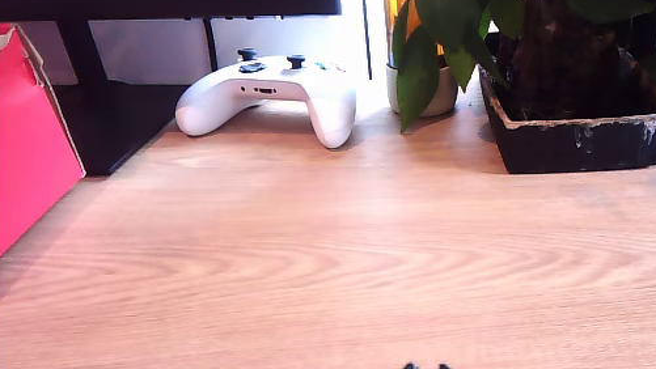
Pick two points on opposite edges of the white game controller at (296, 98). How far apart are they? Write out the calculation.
Real size ≈ 14.9 cm
Endpoints: (188, 89), (355, 104)
Apparent size = sqrt((355 - 188)^2 + (104 - 89)^2) = 168 px
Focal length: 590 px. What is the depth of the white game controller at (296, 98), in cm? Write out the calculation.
Distance = focal length * real size / apparent size = 590 * 14.9 / 168 = 52.3 cm
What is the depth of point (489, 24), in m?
0.449
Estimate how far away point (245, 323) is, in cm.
31.8
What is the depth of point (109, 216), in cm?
41.5
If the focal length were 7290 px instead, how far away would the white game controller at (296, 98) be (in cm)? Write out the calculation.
Distance = focal length * real size / apparent size = 7290 * 14.9 / 168 = 646.6 cm
